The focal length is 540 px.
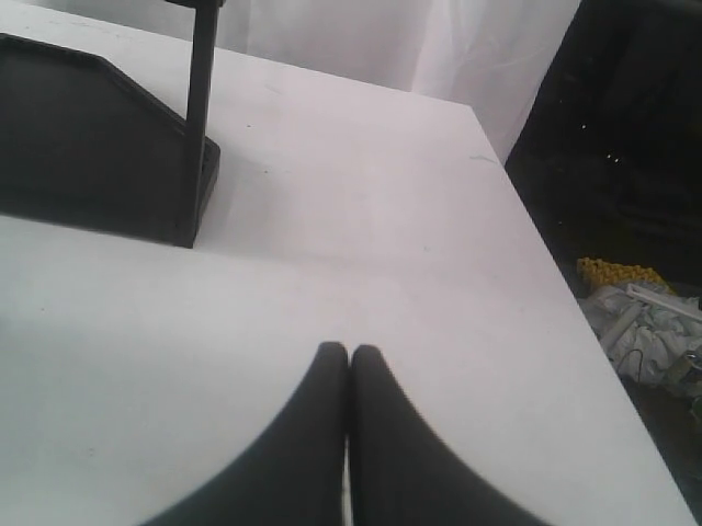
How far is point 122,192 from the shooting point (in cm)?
38.2

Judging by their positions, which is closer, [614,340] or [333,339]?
[333,339]

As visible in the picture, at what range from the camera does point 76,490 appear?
237 mm

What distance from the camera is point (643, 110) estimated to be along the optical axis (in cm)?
197.8

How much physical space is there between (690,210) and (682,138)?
10.99 inches

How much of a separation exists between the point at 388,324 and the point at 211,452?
14.3 cm

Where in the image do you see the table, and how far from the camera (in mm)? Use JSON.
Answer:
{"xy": [384, 252], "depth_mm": 425}

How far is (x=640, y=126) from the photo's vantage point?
200.9cm

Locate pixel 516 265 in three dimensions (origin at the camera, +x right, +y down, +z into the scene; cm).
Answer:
(14.0, 2.1, 45.6)

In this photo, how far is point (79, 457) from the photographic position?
24.8 cm

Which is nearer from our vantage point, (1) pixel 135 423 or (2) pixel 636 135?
(1) pixel 135 423

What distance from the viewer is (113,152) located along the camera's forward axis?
16.31 inches

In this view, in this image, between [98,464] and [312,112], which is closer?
[98,464]

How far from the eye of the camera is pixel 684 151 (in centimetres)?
203.1

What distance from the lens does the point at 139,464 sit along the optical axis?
25.3 cm

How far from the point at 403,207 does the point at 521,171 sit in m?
1.630

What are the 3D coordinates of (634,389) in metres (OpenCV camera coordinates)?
(0.622, 0.324, 1.191)

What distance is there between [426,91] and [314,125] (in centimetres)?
31.5
